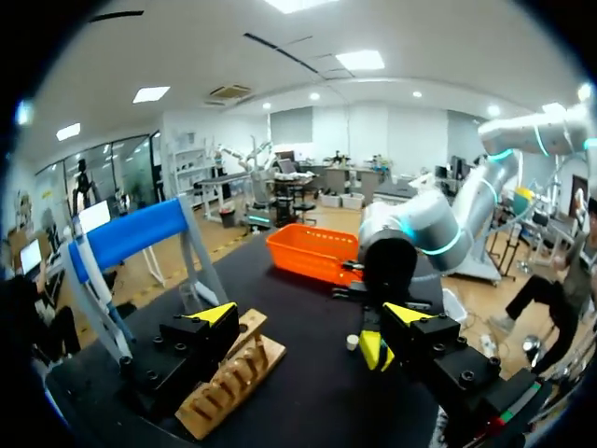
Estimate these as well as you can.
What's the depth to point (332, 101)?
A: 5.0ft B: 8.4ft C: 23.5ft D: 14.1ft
D
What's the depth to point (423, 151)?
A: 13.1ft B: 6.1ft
A
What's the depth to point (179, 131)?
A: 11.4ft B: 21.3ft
A
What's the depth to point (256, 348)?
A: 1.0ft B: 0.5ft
A
